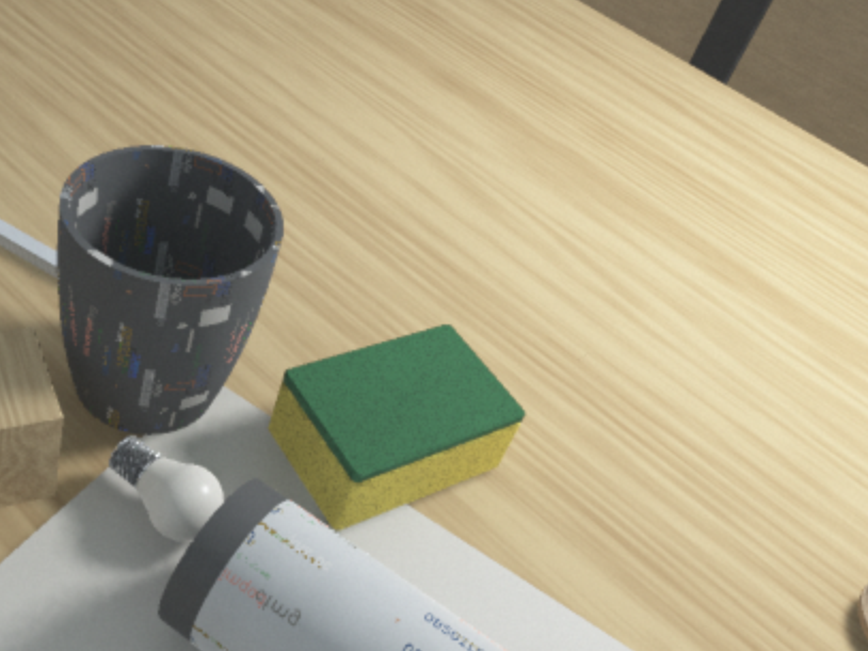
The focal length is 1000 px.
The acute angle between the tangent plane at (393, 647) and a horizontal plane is 16 degrees.
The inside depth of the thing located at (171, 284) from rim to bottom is 9.8 cm.
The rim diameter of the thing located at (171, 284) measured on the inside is 8.4 cm.
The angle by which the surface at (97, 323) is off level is 86 degrees.
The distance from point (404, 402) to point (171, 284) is 12.7 cm.
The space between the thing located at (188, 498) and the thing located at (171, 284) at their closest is 1.2 cm.
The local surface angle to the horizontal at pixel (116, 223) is 86 degrees.
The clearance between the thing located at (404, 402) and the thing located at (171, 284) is 2.1 cm.
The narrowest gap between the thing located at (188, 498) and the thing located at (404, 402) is 4.3 cm.
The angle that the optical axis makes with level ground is 40 degrees.
